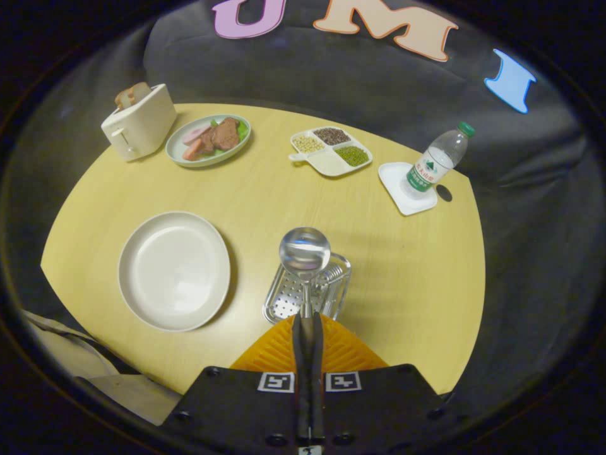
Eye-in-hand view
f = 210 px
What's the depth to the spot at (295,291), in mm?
approx. 284 mm
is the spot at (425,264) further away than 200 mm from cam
yes
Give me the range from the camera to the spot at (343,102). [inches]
approx. 19.7 in
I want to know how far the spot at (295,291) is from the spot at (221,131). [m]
approx. 0.421 m
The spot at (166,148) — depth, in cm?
approx. 38.2 cm
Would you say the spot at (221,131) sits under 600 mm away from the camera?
yes
